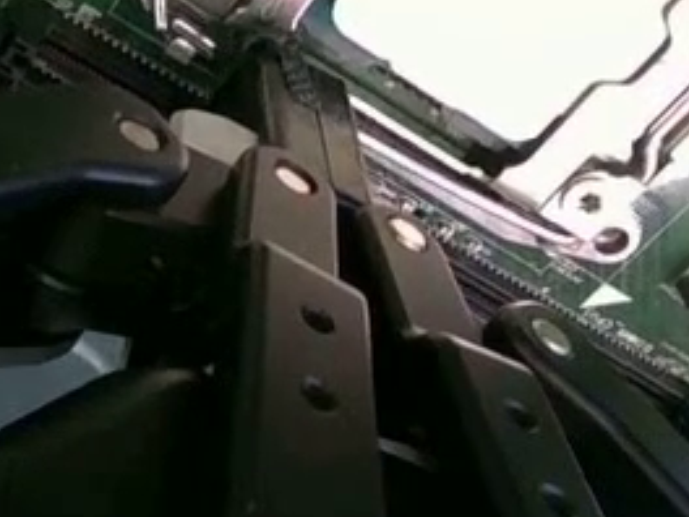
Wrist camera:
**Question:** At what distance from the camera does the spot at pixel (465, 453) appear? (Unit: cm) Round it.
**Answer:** 9 cm

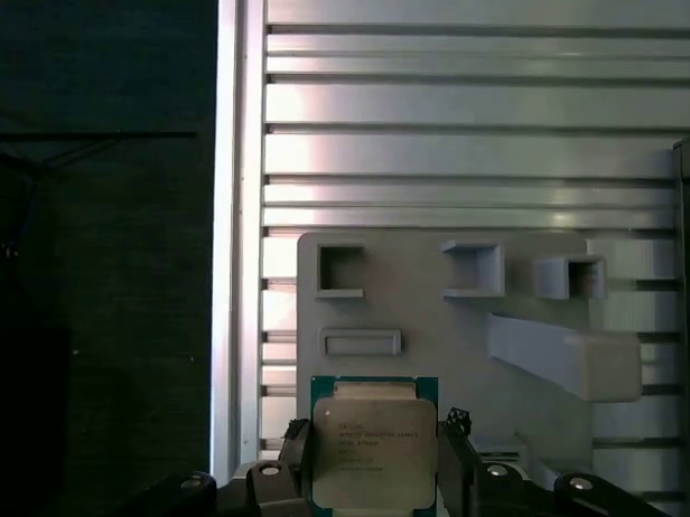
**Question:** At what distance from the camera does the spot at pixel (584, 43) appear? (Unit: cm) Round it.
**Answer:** 35 cm

